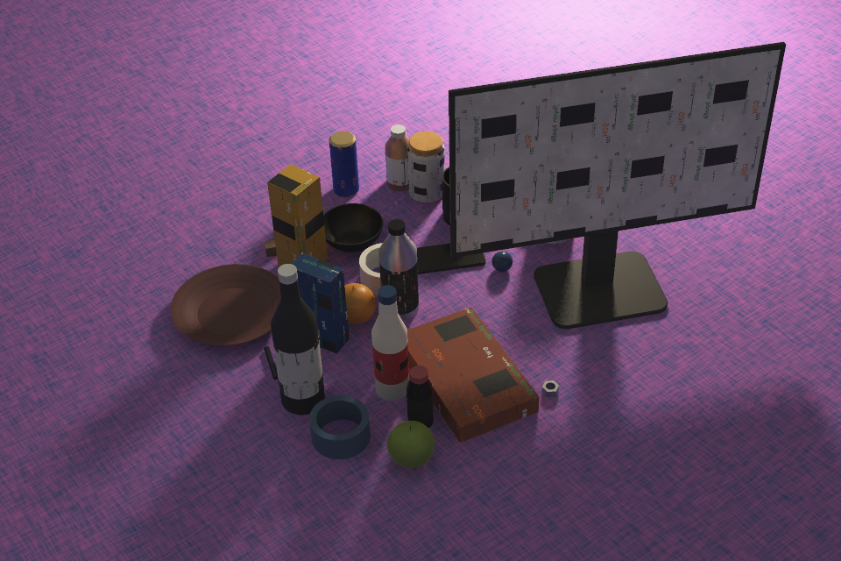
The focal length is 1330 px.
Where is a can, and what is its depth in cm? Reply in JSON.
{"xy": [344, 164], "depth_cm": 265.2}
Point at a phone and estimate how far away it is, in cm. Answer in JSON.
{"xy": [442, 259], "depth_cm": 255.4}
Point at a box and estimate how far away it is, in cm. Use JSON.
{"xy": [324, 299], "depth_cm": 230.6}
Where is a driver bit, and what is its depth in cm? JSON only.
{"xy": [271, 362], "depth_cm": 236.4}
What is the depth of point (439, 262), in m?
2.55
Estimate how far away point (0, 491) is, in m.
2.18
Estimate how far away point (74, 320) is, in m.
2.47
